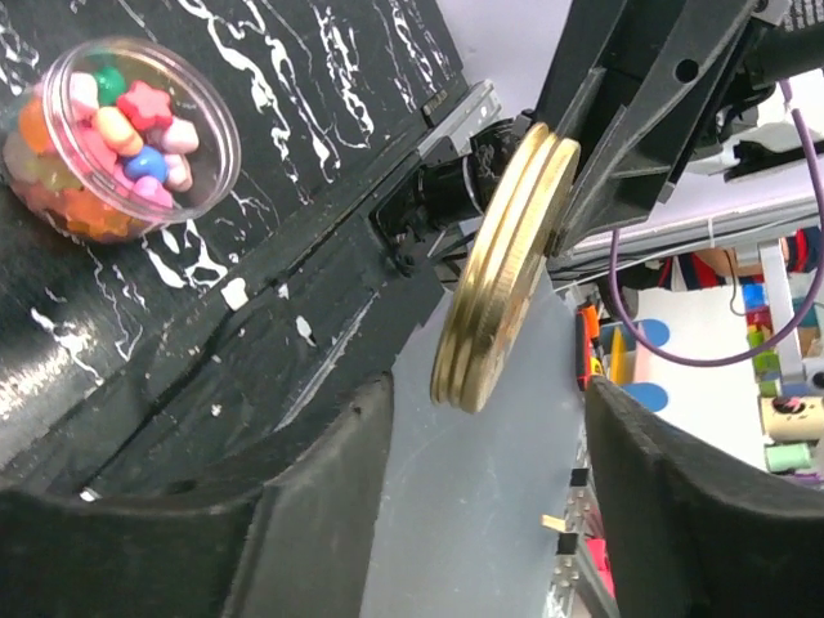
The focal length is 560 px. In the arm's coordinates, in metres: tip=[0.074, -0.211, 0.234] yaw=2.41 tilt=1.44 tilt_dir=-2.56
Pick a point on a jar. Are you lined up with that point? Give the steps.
Jar: at (116, 153)
Where the gripper would land if lowered straight down: (35, 444)
Offset right in the picture ≈ -0.021 m (measured parallel to the ground, though from here the point appears right of the landing spot)
Offset up in the picture ≈ 0.130 m
Picture right, in the arm's axes = (cos(yaw), sin(yaw)) = (cos(2.41), sin(2.41)) = (-0.744, 0.668)
Picture up, in the arm's axes = (-sin(yaw), cos(yaw)) = (-0.668, -0.744)
Move = offset right × picture right + offset up × picture up = -0.021 × (-0.744, 0.668) + 0.130 × (-0.668, -0.744) = (-0.071, -0.111) m
Target = tip + move = (0.074, -0.211) + (-0.071, -0.111) = (0.003, -0.322) m
Distance to move = √((-0.071)² + (-0.111)²) = 0.132 m
Lined up (within 0.02 m)? 0.132 ≥ 0.02, so no
